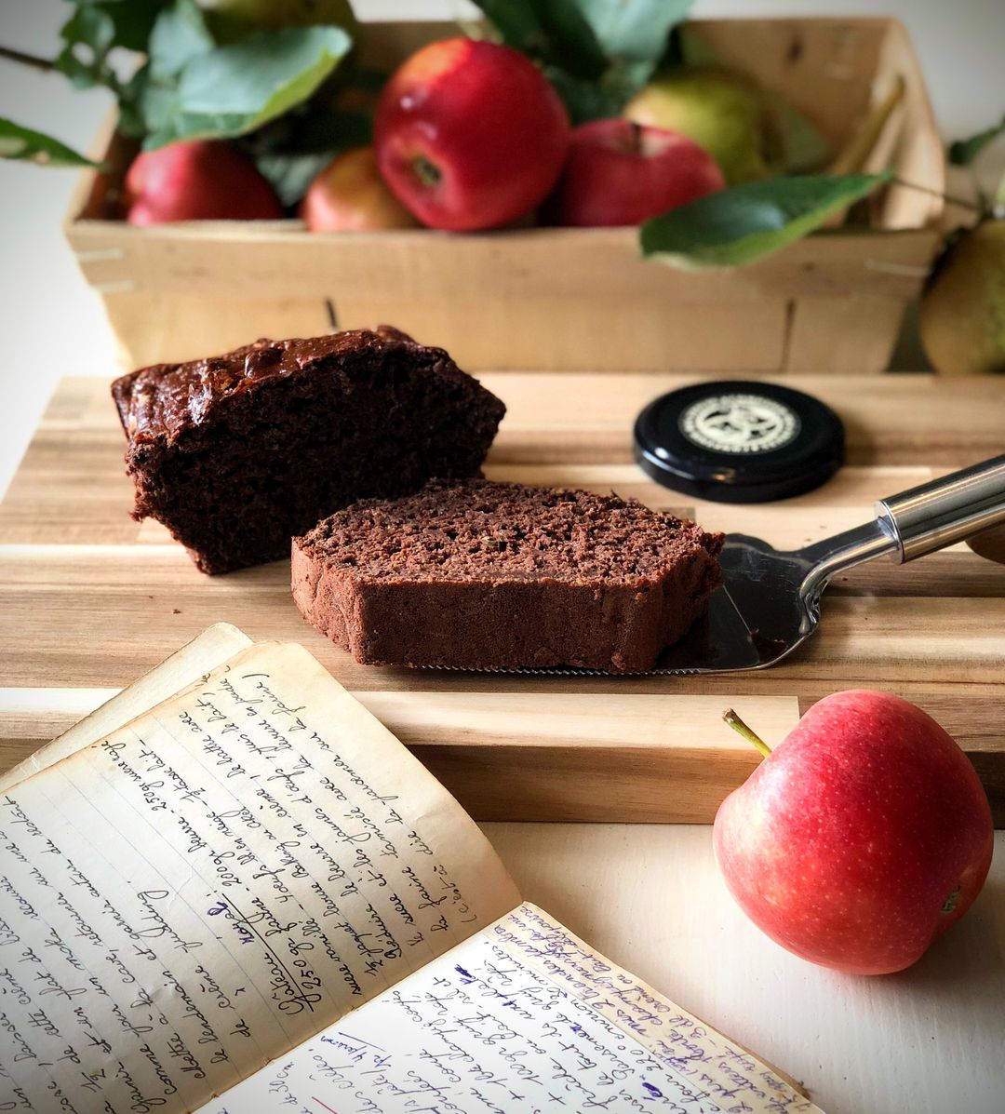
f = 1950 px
Operator: Which is larger when measured along its greatest length, the slatted wooden crate located at (555, 266) or the chocolate loaf cake located at (506, 580)?
Robot: The slatted wooden crate
Operator: Which is further into the scene, the chocolate loaf cake located at (506, 580) or the green leaf located at (749, 220)?
Robot: The green leaf
Operator: In this picture, how far from the camera is the slatted wooden crate located at (555, 266) in m? Round it.
Robot: 0.70 m
Operator: I'd like the real length of the black jar lid, please. Report lengths in m. Round it.
Robot: 0.07 m
